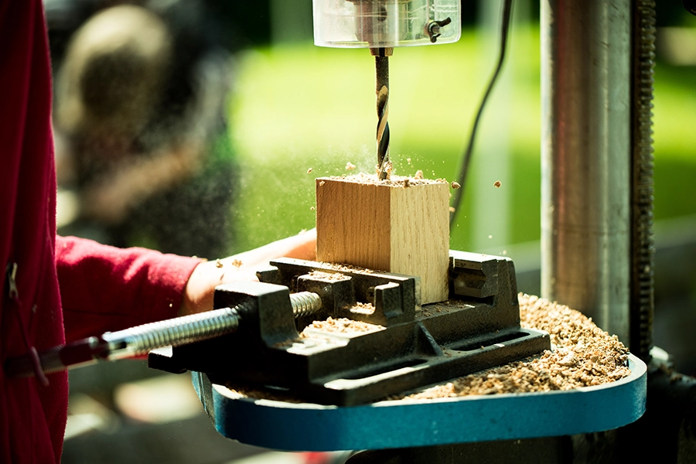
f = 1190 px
the blue metal table edge depth estimate: 0.701 m
true distance the drill bit at (x=382, y=107) to the vise screw rod at (x=148, y=338): 0.246 m
the drill bit at (x=382, y=107) depth: 0.835 m
straight-line distance the wooden block at (x=386, y=227) to point (x=342, y=313): 0.065 m
the vise screw rod observed depth: 0.701 m
the wooden block camera depth: 0.794 m
